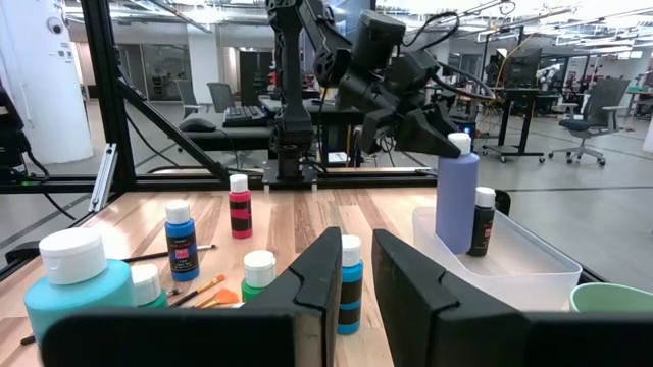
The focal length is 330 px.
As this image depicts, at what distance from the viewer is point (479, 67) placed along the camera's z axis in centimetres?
487.0

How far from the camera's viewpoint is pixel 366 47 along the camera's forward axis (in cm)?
45.3

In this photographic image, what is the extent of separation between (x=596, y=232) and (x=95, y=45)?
3251mm

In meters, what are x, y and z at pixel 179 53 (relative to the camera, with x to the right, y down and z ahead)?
(-2.029, -1.824, 4.545)

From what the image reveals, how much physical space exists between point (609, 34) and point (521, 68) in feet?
6.338

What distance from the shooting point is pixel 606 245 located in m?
2.357

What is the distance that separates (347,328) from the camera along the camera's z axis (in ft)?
1.101

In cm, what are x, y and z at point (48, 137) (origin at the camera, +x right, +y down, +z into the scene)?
(-264.3, -46.1, 312.2)

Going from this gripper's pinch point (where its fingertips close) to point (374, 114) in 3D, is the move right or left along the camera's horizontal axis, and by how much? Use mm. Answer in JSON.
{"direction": "right", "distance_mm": 49}

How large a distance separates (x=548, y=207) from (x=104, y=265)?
3575mm

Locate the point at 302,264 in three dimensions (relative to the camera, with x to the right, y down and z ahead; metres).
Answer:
(-0.005, 0.018, 0.077)

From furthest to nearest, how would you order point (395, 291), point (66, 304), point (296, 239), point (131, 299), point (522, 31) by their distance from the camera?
point (522, 31) > point (296, 239) > point (131, 299) > point (66, 304) > point (395, 291)

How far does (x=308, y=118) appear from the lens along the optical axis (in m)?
0.716

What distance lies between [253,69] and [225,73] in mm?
1872

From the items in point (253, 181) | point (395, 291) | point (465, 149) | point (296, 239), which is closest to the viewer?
point (395, 291)

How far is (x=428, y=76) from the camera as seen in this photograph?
429mm

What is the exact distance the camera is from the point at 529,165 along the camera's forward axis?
171.30 inches

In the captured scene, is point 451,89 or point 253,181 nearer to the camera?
point 451,89

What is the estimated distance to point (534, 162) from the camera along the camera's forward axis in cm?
451.5

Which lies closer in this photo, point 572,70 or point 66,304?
point 66,304

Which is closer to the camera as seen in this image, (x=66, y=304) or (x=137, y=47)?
(x=66, y=304)

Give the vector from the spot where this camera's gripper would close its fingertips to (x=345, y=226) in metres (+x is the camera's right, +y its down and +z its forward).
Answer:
(0.024, 0.055, 0.478)

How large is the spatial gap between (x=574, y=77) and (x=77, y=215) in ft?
20.903

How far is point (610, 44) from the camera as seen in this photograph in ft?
15.697

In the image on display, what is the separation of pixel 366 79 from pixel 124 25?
5.141 m

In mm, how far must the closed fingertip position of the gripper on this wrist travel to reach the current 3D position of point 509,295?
293

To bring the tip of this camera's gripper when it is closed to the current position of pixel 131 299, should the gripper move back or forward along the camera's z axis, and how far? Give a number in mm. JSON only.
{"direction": "forward", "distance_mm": 99}
